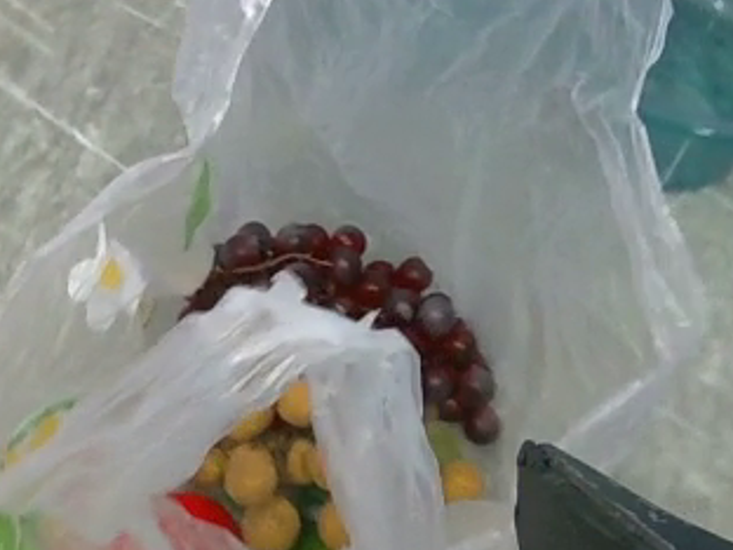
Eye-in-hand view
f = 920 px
Depth ordering question: the spot at pixel (x=637, y=515) in front of the spot at pixel (x=459, y=391) relative to the camera? (yes/no)
=> Yes.
Does the spot at pixel (x=720, y=252) lie beyond 1500 millimetres of the camera? (yes/no)
=> No.
Find the distance between the spot at pixel (x=557, y=137) and the camera. (in mm)
=> 350 millimetres.
Calculate the distance from the spot at pixel (x=637, y=515) to the spot at pixel (x=644, y=381). (in mm)
=> 206 millimetres.
Judge whether the spot at pixel (x=644, y=381) lies more than 500 millimetres away from the camera. (yes/no)
=> No.
What's the depth to the spot at pixel (x=92, y=156)? (in mm)
=> 606 millimetres.
how far away is the spot at pixel (x=254, y=217) from the camera in this shot
(in mm)
=> 480 millimetres.
